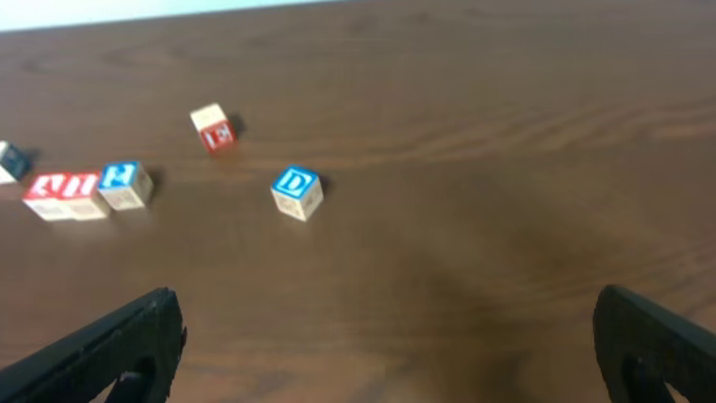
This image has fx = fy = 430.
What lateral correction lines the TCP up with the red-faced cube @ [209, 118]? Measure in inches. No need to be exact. 7 left
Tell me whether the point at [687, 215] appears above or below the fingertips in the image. above
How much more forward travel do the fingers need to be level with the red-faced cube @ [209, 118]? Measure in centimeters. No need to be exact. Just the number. 32
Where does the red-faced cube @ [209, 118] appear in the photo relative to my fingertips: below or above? above
